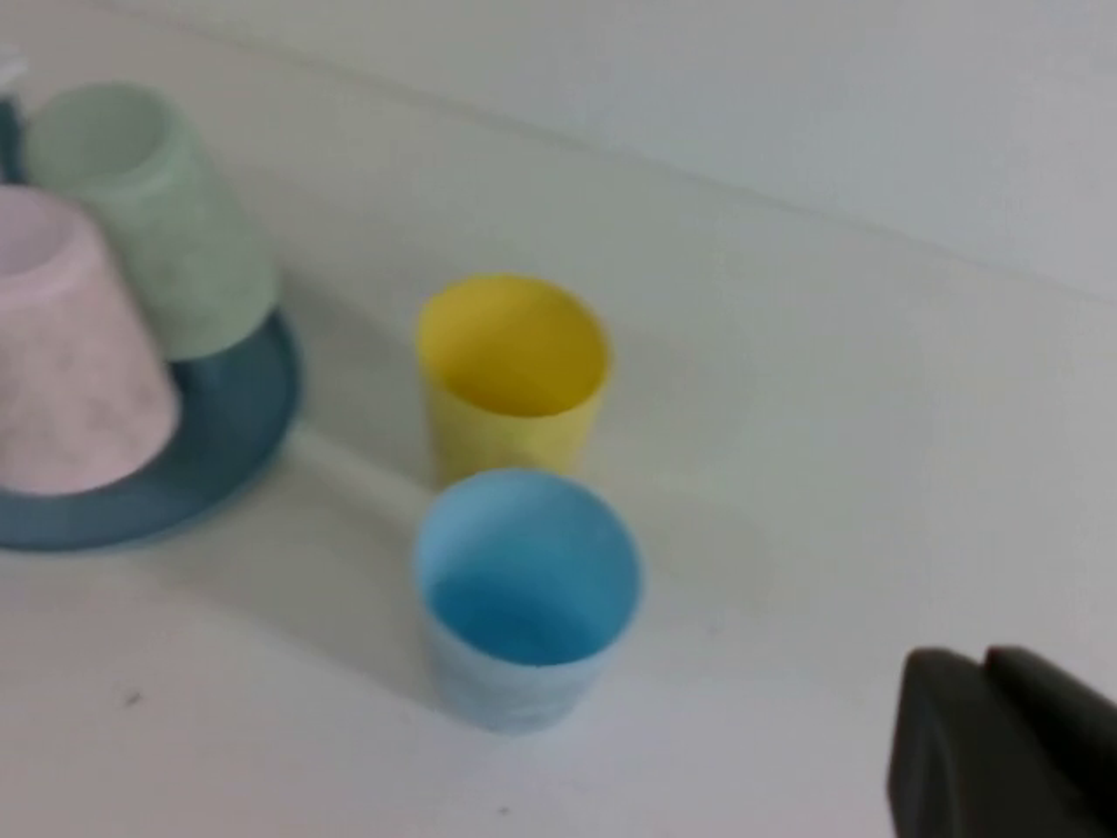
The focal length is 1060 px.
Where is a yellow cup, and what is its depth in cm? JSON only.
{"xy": [513, 353], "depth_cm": 44.8}
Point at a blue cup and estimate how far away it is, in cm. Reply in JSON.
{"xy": [526, 559], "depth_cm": 39.6}
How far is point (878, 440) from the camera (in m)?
0.506
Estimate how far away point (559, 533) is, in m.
0.380
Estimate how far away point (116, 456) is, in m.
0.375
